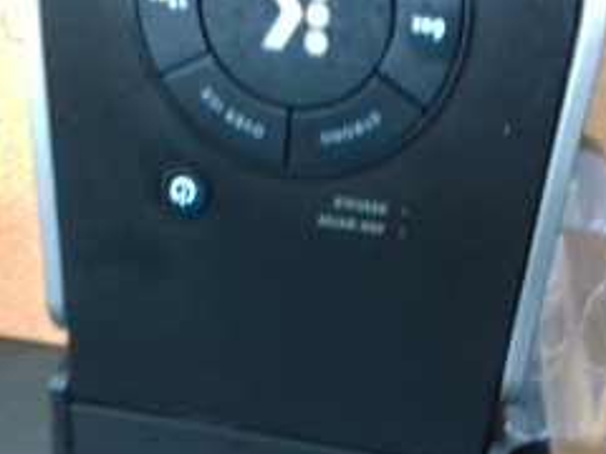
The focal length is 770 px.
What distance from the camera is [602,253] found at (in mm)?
344

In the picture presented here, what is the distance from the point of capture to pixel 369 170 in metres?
0.166

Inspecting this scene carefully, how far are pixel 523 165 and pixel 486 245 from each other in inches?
0.80

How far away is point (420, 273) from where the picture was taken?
0.573 feet

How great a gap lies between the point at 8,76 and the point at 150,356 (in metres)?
0.377

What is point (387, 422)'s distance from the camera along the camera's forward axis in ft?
0.640

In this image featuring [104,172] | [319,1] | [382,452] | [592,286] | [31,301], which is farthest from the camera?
[31,301]

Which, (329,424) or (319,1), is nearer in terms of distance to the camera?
(319,1)

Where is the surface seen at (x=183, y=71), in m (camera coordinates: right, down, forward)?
(-0.025, -0.033, 0.163)

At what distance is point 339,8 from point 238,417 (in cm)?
10.9

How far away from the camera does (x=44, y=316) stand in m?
0.599

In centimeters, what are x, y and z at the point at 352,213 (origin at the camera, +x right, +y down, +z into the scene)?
(1.1, -0.3, 17.1)

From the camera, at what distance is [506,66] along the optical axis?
0.151 meters

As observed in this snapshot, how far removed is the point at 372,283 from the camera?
7.02 inches

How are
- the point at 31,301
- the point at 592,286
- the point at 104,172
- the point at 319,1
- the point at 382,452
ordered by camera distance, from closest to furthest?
the point at 319,1, the point at 104,172, the point at 382,452, the point at 592,286, the point at 31,301

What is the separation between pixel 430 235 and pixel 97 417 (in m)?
0.105

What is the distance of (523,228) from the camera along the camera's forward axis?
16.5cm

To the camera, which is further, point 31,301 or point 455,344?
point 31,301

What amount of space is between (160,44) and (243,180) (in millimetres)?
34

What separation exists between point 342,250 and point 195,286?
1.49 inches

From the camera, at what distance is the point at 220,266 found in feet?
0.603

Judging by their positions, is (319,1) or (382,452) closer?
(319,1)

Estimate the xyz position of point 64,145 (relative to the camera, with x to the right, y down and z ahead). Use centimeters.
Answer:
(-5.4, -1.9, 17.8)
